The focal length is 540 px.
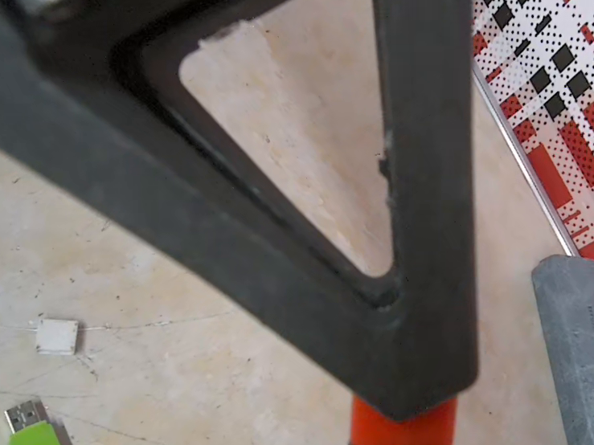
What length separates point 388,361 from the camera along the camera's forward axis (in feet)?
0.236

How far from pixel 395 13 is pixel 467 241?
27 millimetres

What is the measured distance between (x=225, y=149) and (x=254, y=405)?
0.270 meters

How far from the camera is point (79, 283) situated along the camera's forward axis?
0.330m

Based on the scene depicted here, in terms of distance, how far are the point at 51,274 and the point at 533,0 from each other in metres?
0.496

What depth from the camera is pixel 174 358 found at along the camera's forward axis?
0.329 meters

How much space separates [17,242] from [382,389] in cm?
30.3

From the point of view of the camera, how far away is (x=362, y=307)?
7.2cm

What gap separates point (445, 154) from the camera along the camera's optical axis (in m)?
0.064

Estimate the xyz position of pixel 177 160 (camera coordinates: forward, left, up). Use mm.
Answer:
(67, 13, 7)

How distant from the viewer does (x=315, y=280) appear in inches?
2.73

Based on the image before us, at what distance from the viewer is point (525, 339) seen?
43.2 centimetres

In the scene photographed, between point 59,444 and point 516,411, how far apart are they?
1.021ft

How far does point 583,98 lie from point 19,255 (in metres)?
0.494

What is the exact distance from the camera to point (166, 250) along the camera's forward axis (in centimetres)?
6.7

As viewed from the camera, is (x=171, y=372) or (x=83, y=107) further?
(x=171, y=372)

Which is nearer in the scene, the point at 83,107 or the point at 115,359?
the point at 83,107

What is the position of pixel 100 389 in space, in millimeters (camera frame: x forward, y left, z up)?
(309, 102, -85)

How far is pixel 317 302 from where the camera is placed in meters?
0.070

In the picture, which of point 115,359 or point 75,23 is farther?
point 115,359

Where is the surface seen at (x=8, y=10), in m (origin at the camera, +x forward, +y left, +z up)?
(0.057, 0.026, 0.018)
